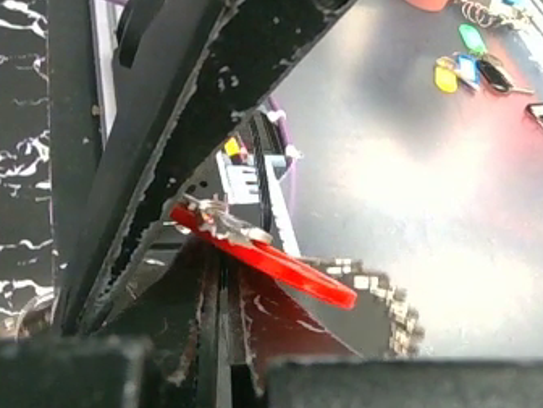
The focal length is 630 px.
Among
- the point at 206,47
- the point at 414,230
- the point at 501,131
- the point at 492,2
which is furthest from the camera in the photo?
the point at 492,2

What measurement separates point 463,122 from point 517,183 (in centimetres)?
7.9

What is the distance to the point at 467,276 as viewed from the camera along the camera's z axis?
19.70 inches

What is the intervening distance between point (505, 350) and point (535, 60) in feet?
1.350

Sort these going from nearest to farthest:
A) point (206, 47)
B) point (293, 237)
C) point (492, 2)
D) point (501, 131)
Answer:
1. point (206, 47)
2. point (293, 237)
3. point (501, 131)
4. point (492, 2)

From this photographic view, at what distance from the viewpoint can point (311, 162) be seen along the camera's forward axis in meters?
0.522

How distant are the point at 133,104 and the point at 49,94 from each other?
409mm

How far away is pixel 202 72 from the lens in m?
0.085

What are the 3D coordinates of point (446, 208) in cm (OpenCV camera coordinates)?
(14.7, 0.3, 54.0)

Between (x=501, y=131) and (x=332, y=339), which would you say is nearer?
(x=332, y=339)

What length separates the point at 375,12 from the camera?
69.6cm

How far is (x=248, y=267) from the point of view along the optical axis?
4.71 inches

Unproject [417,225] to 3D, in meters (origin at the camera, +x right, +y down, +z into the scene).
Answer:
(0.117, 0.017, 0.517)

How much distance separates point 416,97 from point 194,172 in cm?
55.8

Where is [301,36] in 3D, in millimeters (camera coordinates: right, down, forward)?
(4, -23, 84)

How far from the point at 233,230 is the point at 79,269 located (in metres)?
0.037

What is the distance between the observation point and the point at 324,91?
584 mm

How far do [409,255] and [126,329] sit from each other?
0.425 m

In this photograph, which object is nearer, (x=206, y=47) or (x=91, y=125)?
(x=206, y=47)

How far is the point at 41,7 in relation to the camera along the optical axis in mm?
538

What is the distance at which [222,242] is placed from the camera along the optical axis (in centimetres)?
12.7

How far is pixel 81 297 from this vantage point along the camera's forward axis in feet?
0.326

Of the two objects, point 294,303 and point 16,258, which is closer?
point 294,303
